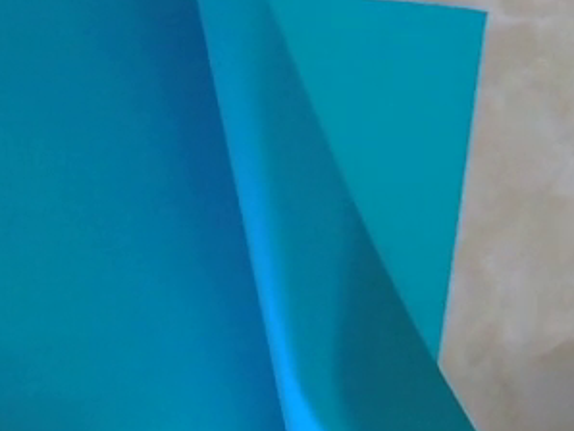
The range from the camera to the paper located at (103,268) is 10.3 centimetres.
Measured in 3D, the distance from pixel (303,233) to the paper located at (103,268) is 3.0 centimetres.
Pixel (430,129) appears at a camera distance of 14.5 centimetres.
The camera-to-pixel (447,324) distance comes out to 16.3 centimetres.
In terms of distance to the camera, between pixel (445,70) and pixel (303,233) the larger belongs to pixel (445,70).
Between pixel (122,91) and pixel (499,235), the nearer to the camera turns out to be pixel (122,91).
